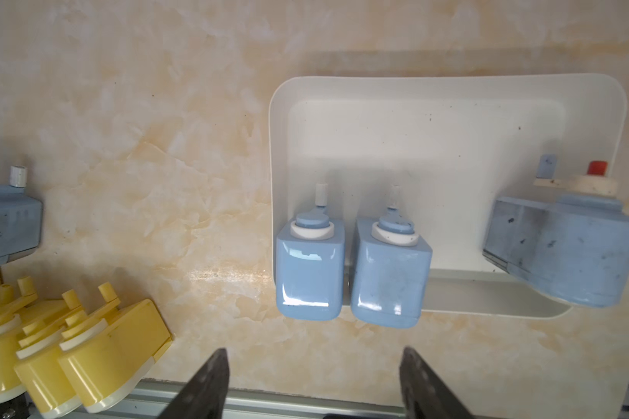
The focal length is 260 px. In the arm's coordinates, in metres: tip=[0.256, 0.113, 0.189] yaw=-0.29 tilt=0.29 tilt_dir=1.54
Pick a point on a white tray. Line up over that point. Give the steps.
White tray: at (454, 138)
Where the gripper would land: (326, 269)
Error right in the image ≈ 0.115 m
Error up in the image ≈ 0.096 m
Image right, in the arm's axes = (cos(yaw), sin(yaw)) = (cos(-0.29), sin(-0.29)) = (0.958, -0.286)
Image up, in the arm's axes = (-sin(yaw), cos(yaw)) = (0.286, 0.958)
Move = error right × image right + error up × image up = 0.115 × (0.958, -0.286) + 0.096 × (0.286, 0.958) = (0.138, 0.059) m
New position = tip + move = (0.256, 0.113) + (0.138, 0.059) = (0.394, 0.172) m
Length of the move = √(0.138² + 0.059²) = 0.150 m
Already lined up (within 0.02 m)? 0.150 ≥ 0.02, so no
